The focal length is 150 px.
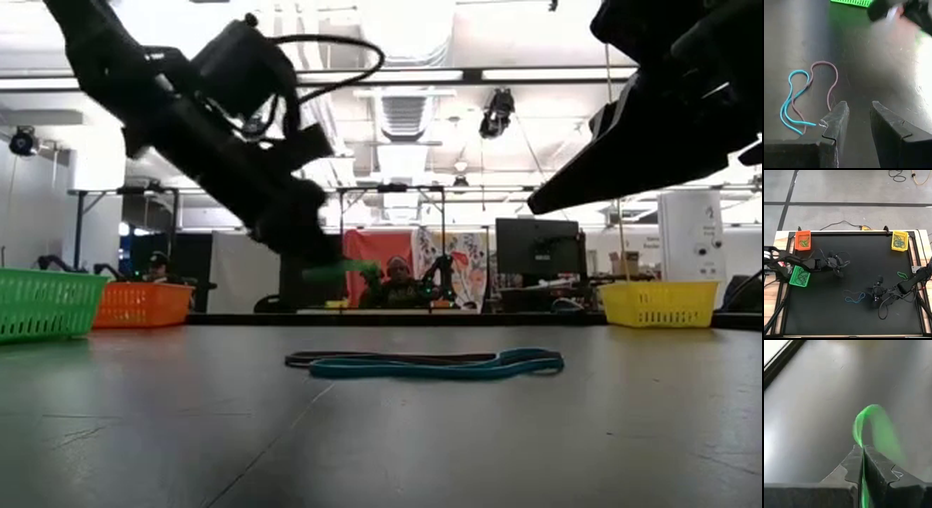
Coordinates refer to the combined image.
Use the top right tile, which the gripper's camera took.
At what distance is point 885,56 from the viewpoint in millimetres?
302

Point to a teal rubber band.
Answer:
(786, 103)

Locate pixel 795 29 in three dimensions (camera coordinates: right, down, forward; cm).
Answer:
(-10.7, -11.1, 30.7)

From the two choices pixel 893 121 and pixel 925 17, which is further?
pixel 925 17

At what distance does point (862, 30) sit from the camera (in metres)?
0.35

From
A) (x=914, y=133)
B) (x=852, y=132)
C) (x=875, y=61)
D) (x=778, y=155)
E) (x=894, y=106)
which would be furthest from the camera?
(x=875, y=61)

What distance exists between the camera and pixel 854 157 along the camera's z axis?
0.17 meters

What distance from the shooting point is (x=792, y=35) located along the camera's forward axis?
29.2 centimetres

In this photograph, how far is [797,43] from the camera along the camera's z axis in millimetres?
280

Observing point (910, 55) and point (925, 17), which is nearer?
point (925, 17)

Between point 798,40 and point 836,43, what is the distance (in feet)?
0.23

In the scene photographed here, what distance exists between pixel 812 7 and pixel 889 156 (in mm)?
396

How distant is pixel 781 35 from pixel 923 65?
0.926ft

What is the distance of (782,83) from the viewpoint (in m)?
0.22

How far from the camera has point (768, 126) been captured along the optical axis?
0.571ft

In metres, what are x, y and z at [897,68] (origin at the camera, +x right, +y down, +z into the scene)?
(0.092, -0.029, 0.285)

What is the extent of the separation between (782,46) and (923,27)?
0.24m

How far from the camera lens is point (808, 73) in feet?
0.78
